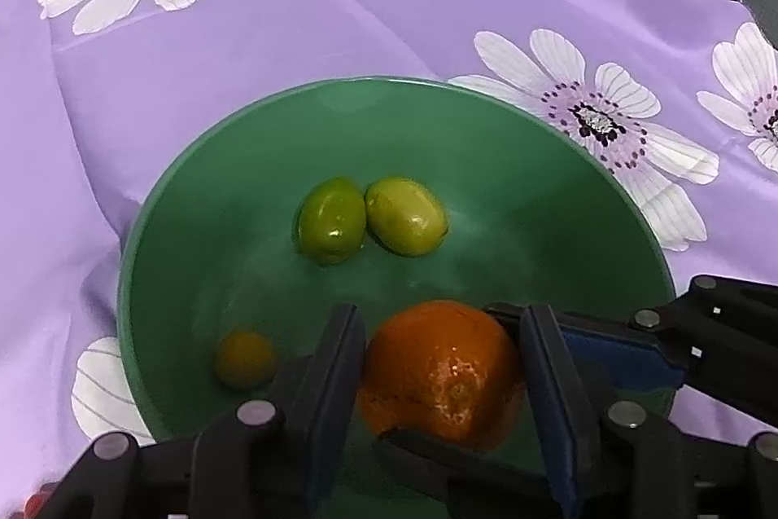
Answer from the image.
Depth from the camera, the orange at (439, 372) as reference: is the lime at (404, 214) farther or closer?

Farther.

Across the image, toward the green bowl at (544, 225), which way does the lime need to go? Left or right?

Right.

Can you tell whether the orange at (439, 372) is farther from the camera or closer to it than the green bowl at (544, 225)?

Closer.

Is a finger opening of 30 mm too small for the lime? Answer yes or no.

Yes.

